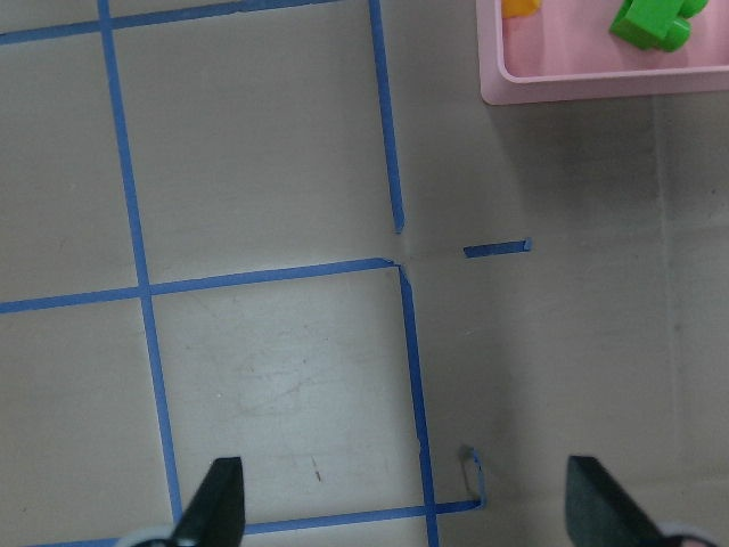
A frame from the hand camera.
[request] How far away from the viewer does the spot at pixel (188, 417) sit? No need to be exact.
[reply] 0.50 metres
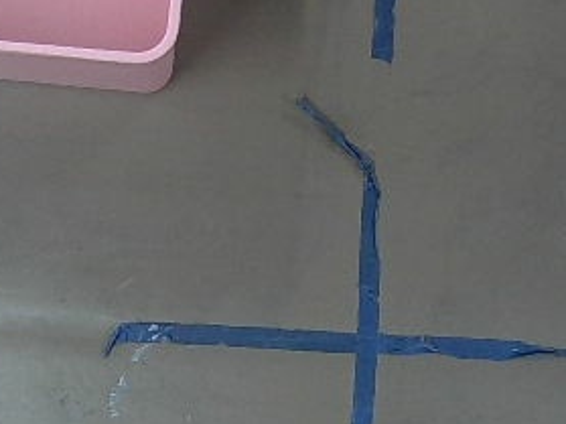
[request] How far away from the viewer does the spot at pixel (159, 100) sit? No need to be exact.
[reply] 0.46 metres
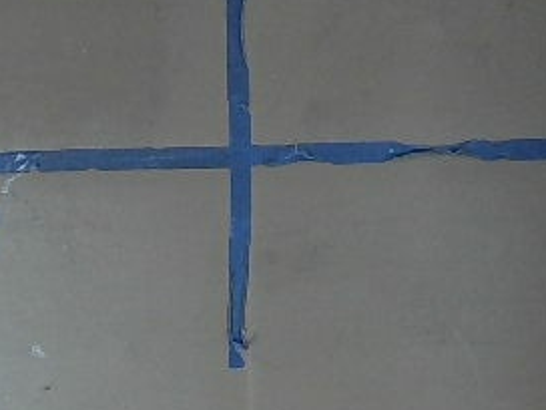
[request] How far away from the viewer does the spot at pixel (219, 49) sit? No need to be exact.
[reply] 0.43 metres
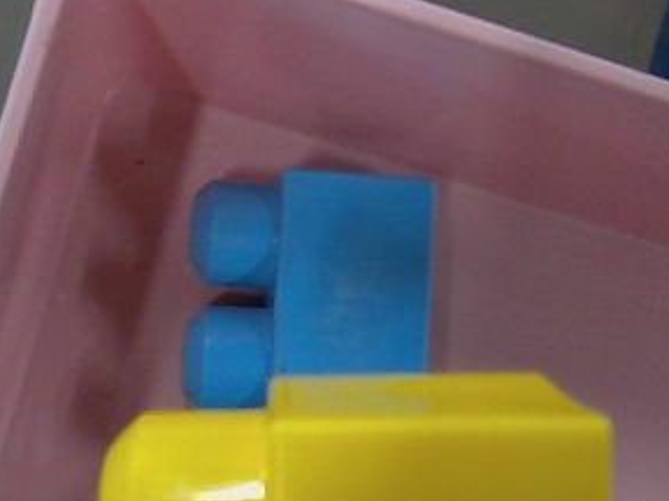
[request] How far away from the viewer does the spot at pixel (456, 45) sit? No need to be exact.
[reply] 0.20 metres
